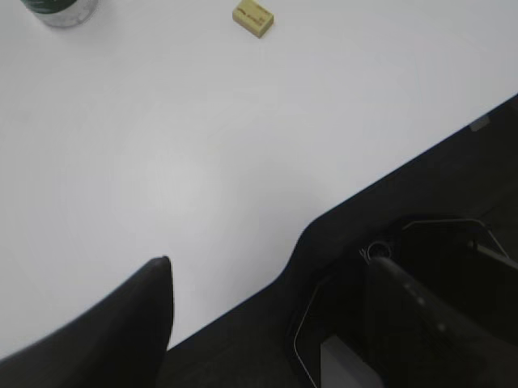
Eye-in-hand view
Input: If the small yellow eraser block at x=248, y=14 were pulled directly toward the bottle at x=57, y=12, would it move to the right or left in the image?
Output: left
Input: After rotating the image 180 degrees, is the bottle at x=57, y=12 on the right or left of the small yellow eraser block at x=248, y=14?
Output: right
